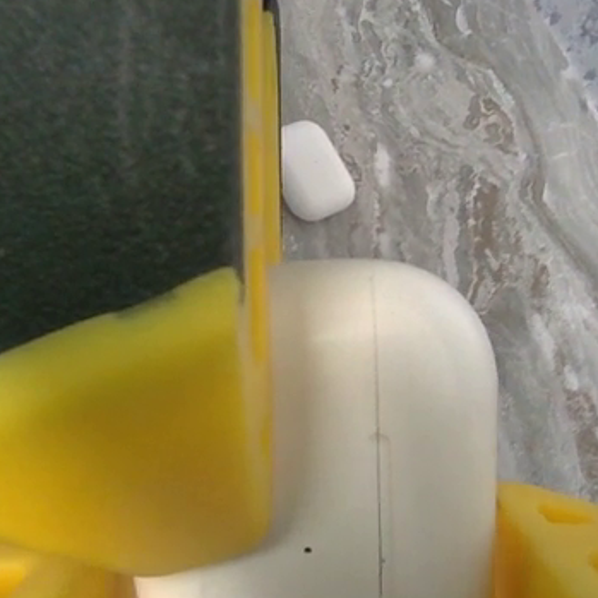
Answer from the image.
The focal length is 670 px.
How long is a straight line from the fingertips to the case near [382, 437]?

25 mm

